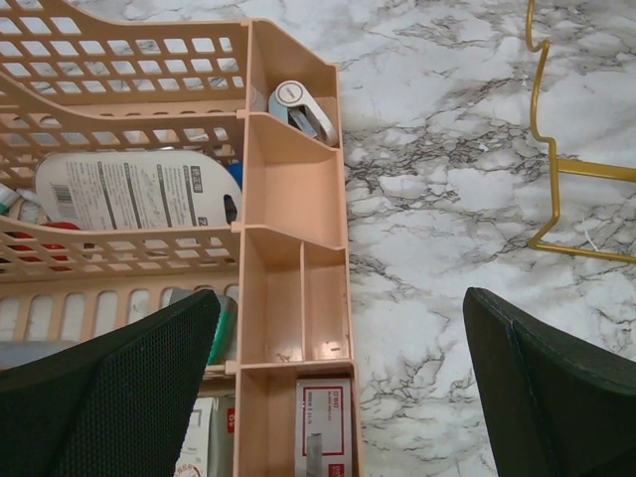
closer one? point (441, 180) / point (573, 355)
point (573, 355)
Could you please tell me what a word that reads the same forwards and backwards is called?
A word that reads the same forwards and backwards is called a palindrome.
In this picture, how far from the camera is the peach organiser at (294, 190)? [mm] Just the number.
334
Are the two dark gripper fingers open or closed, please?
Open
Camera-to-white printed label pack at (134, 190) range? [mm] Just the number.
316
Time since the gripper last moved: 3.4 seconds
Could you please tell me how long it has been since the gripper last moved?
3.4 seconds
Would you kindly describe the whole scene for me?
A peach plastic organiser with slatted dividers and several compartments sits on a white and grey marbled surface, holding various small items and packages. A gold-coloured wire frame lies at the upper right. Two dark gripper fingers reach in from the bottom of the view.
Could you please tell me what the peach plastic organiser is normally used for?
Storing and sorting small items
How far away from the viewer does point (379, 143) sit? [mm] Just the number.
377
